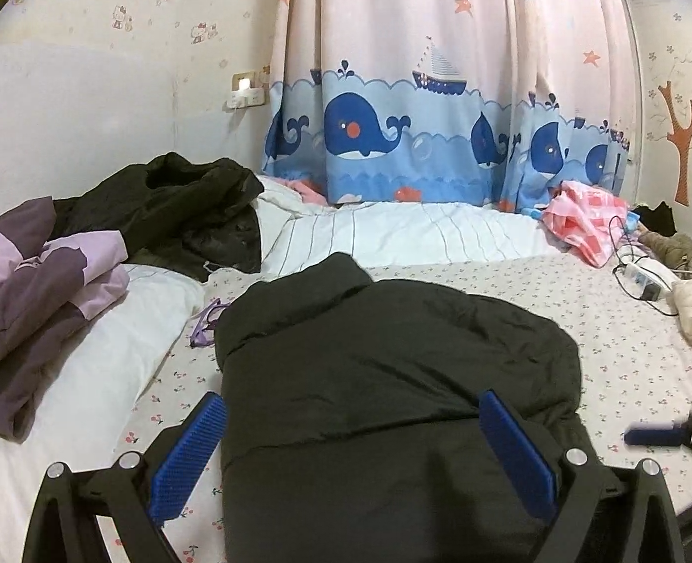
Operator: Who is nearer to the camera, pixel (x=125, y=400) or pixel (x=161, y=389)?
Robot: pixel (x=125, y=400)
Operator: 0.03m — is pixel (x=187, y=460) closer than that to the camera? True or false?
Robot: false
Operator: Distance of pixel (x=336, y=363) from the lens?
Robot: ~0.174m
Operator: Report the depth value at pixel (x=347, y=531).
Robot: ~0.094m
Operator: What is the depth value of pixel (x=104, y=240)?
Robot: ~0.321m
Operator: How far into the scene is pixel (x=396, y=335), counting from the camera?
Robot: ~0.186m
